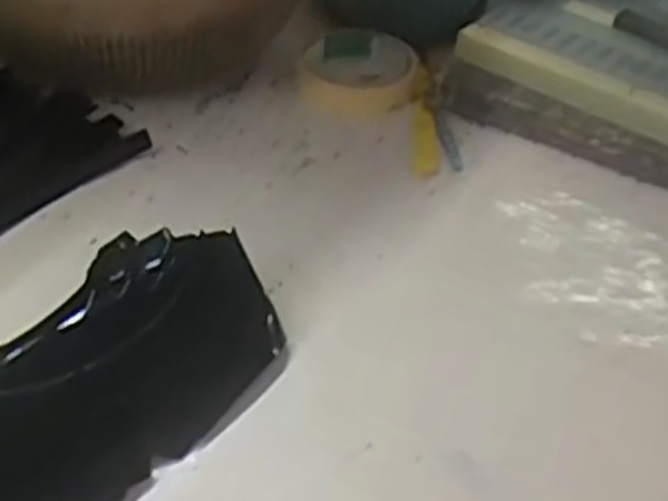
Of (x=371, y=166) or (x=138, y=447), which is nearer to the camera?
(x=138, y=447)

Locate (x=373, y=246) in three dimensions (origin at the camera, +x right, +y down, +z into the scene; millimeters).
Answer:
(24, -2, 598)

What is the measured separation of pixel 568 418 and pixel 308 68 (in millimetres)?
332

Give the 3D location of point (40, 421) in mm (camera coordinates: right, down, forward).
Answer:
(-131, 76, 447)

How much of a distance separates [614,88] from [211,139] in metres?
0.271

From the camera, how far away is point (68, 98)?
25.64 inches

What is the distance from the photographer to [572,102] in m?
0.665

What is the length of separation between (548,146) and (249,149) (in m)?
0.203

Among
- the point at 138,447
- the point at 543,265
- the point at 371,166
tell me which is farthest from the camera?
the point at 371,166

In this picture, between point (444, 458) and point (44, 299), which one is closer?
point (444, 458)

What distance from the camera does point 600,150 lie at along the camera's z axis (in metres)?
0.656

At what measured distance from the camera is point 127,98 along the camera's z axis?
2.260 feet

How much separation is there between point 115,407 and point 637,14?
0.457 metres

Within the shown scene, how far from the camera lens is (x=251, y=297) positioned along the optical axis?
1.727 ft

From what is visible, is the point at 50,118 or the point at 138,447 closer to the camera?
the point at 138,447

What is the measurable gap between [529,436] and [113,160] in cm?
31.9

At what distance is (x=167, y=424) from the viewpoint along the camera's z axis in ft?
1.580

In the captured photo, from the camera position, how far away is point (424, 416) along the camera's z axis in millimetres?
497

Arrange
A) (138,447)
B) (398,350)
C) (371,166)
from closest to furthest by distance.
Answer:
1. (138,447)
2. (398,350)
3. (371,166)

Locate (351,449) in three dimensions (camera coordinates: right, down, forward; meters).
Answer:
(0.009, 0.097, 0.486)

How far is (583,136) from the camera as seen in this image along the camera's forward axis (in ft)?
2.172

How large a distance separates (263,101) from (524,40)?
0.619 feet

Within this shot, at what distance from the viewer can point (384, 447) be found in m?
0.486
